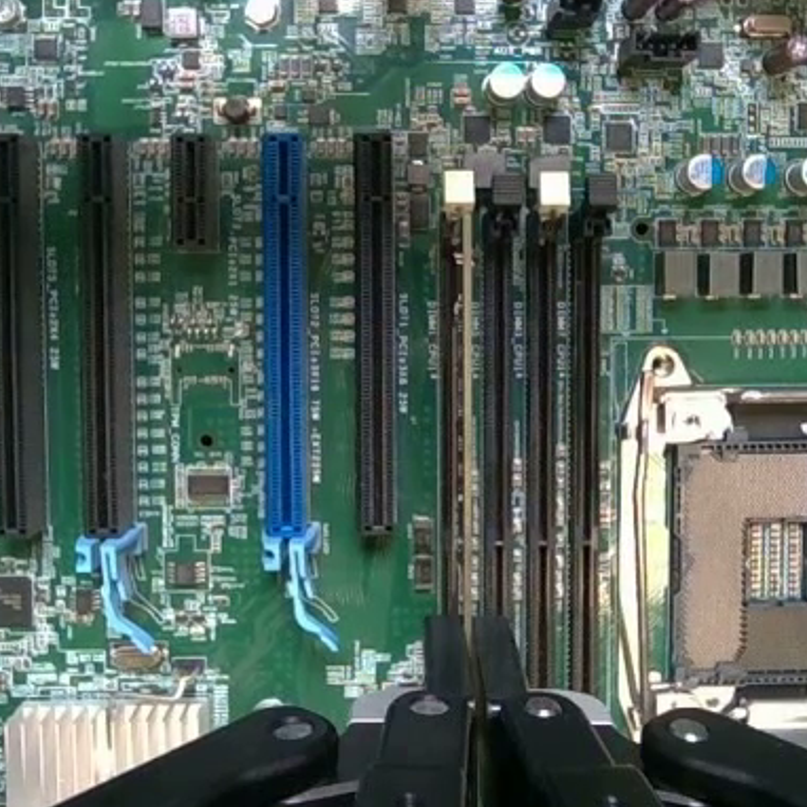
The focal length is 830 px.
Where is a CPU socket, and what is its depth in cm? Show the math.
Location: (778, 562)
Opposite edges: (778, 442), (778, 683)
Size in the image = 683 - 442 = 241 px
Real size ≈ 5.9 cm
Depth = focal length * real size / size in the image = 830 * 5.9 / 241 = 20.3 cm
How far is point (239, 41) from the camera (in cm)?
19.4
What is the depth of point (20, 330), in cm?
19.0
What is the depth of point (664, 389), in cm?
19.8
